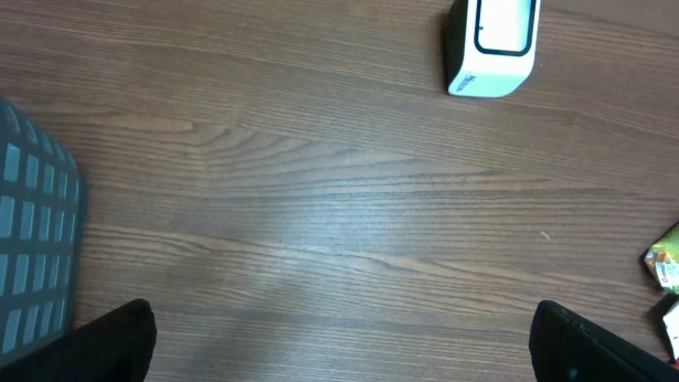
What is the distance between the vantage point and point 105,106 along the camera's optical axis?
0.385 meters

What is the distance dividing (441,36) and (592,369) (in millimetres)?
481

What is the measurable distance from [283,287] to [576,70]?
49.8 cm

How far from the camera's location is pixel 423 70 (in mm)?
463

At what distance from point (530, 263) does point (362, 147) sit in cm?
25.0

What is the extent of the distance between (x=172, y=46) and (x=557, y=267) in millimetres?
533

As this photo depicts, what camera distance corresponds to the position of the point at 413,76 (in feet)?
1.504

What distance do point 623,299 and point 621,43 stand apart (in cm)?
36.9

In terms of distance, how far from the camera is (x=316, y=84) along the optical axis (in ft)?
1.421

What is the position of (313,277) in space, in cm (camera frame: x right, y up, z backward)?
(-2.9, -9.4, -38.9)

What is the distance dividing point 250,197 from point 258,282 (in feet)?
0.302

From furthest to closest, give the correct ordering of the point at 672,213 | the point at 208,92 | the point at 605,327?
the point at 672,213 → the point at 605,327 → the point at 208,92

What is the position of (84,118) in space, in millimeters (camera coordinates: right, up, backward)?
(-273, 77, -379)

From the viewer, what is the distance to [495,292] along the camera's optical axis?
423 millimetres

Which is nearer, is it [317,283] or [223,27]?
[317,283]

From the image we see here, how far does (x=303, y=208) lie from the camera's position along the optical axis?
0.402m

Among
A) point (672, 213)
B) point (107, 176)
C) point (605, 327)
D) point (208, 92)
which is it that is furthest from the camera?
point (672, 213)

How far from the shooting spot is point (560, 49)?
508mm

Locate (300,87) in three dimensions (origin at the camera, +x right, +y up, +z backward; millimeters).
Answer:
(-46, 123, -429)

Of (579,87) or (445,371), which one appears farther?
(579,87)

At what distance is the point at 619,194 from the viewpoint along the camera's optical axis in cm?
48.1

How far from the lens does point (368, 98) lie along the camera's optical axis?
0.441 m

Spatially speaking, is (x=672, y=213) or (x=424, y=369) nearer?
(x=424, y=369)
